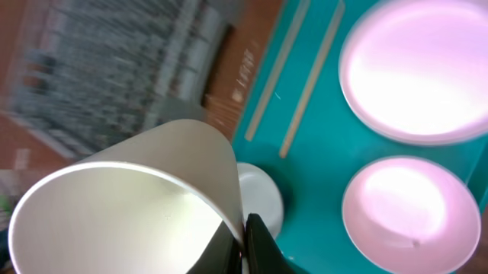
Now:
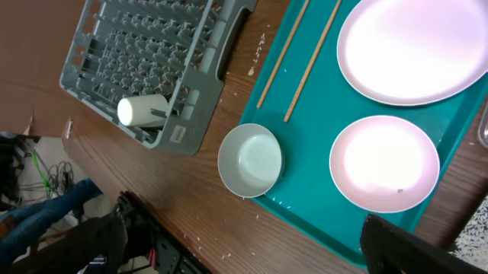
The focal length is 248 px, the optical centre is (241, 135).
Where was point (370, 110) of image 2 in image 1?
[382, 146]
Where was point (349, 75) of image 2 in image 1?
[356, 107]
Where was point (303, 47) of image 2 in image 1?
[298, 70]
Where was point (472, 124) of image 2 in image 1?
out of view
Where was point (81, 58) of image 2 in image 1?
[34, 78]
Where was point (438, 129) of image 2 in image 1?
[462, 171]
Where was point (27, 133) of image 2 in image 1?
out of view
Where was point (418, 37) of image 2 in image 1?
[433, 64]
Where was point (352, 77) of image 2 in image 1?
[360, 109]
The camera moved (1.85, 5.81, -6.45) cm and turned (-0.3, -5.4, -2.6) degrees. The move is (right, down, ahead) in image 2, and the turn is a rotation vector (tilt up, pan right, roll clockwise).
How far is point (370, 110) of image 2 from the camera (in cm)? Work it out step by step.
In image 1: (382, 146)
Lens distortion: small
Corrected for the turn = (382, 146) rotated by (0.3, 5.4, 2.6) degrees = (414, 153)
Parallax in x = 414 - 370 = 44 px
Pixels from centre = 414 - 241 = 173 px
Depth = (focal length * move right - pixels from centre * move ahead) / parallax = (248 * 1.85 - 173 * (-6.45)) / 44 = (458.8 - (-1115.85)) / 44 = 1574.65 / 44 = 35.8 cm
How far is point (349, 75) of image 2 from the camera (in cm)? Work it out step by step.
In image 1: (356, 107)
Lens distortion: small
Corrected for the turn = (356, 107) rotated by (0.3, 5.4, 2.6) degrees = (387, 110)
Parallax in x = 387 - 349 = 38 px
Pixels from centre = 387 - 241 = 146 px
Depth = (focal length * move right - pixels from centre * move ahead) / parallax = (248 * 1.85 - 146 * (-6.45)) / 38 = (458.8 - (-941.7)) / 38 = 1400.5 / 38 = 36.9 cm
